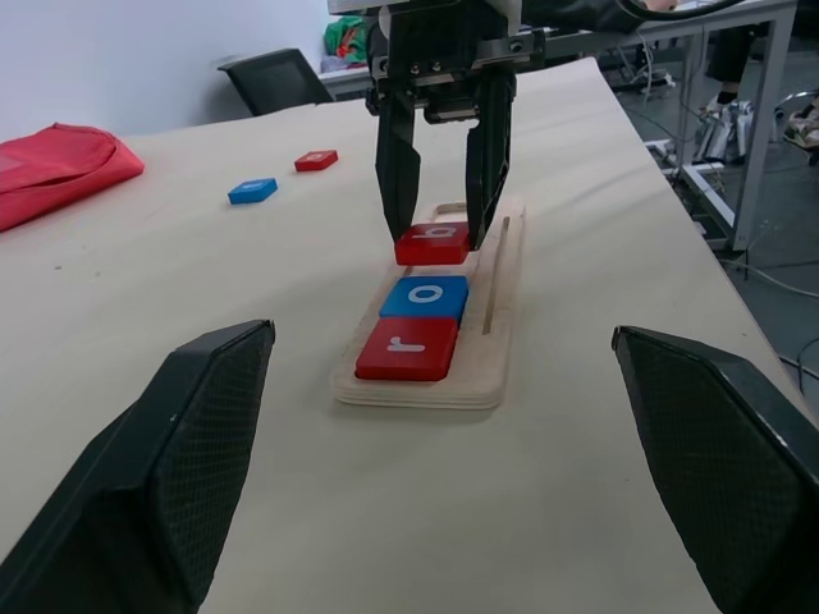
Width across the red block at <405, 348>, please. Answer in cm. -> Probably around 3.0 cm.
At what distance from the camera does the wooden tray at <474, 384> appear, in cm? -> That's 15.2 cm.
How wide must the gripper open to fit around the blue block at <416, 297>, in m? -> It measures about 0.029 m.
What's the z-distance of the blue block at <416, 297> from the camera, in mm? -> I'd estimate 189 mm.
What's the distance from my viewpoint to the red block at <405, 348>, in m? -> Roughly 0.165 m.
